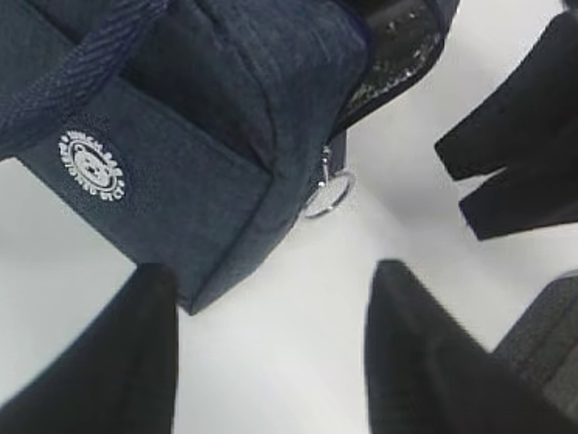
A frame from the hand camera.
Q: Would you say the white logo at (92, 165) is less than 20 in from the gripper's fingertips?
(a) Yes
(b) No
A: (a)
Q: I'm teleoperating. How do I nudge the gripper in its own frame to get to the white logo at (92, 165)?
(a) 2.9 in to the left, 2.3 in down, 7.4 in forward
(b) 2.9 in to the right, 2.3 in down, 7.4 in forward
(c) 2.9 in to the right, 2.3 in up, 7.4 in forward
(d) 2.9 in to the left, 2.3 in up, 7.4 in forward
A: (a)
